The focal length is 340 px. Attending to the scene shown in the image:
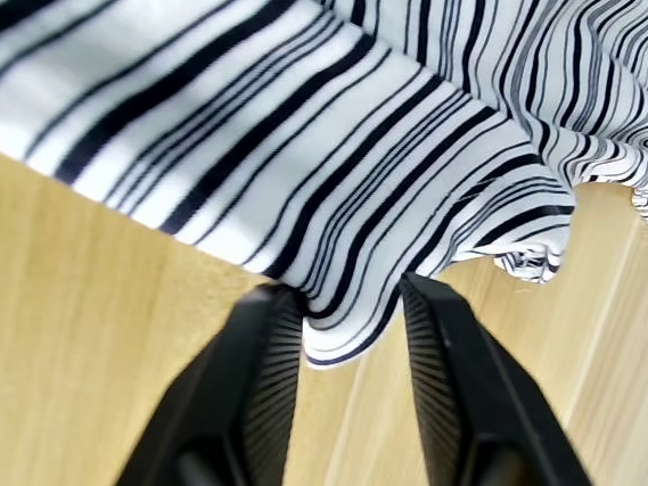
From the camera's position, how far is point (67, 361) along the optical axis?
0.096 m

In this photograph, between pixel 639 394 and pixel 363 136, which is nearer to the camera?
pixel 363 136

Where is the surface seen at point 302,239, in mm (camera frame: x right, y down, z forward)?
(-6, -1, 93)

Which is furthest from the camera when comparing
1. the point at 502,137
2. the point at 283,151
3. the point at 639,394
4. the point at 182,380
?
the point at 639,394

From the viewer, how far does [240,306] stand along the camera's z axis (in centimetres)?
7.3

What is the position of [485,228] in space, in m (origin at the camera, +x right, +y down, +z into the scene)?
(0.060, -0.005, 0.129)

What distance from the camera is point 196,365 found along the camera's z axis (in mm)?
63

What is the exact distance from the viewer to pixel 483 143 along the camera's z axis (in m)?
0.124

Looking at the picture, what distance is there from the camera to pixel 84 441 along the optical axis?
0.103 meters

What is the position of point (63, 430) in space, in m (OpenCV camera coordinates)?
(-0.077, 0.056, 0.099)

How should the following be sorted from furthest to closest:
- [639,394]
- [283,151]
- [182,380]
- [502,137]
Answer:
[639,394] → [502,137] → [283,151] → [182,380]

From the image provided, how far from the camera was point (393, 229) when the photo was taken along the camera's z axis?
0.355ft

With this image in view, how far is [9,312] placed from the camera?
8.7 cm

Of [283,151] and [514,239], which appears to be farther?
[514,239]

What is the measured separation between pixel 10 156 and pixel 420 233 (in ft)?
0.358

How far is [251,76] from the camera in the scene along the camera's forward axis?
84 millimetres

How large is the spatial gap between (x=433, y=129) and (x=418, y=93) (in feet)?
0.039

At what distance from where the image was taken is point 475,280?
138mm

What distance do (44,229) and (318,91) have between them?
0.251 feet

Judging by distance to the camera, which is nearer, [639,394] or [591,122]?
[591,122]

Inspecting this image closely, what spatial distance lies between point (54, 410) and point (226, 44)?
0.361ft

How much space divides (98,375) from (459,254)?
0.123 metres

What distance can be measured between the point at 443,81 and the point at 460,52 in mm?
14
